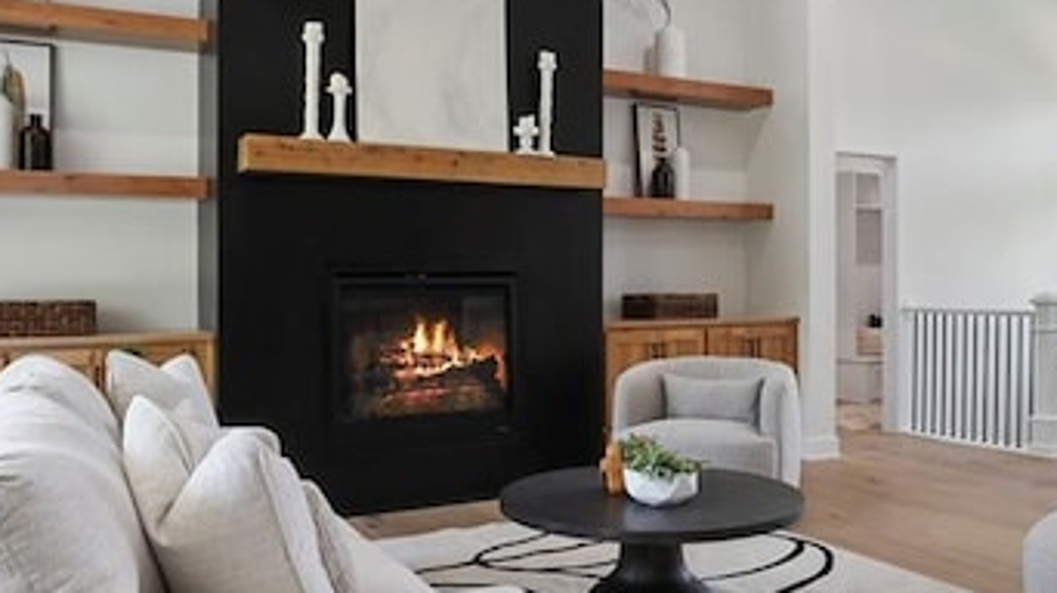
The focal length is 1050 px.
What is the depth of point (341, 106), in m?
4.744
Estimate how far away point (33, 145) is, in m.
4.609
